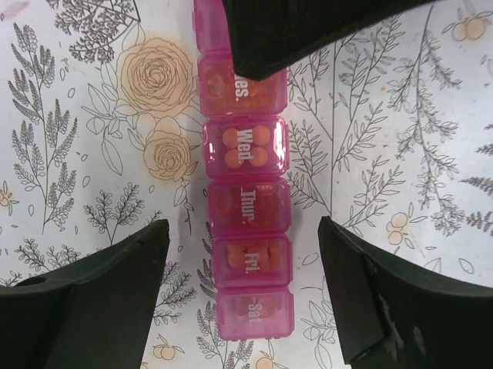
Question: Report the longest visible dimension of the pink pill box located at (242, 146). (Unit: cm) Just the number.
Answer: 3.9

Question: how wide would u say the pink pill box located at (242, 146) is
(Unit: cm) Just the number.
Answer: 2.7

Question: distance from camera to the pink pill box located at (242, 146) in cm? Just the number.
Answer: 14.0

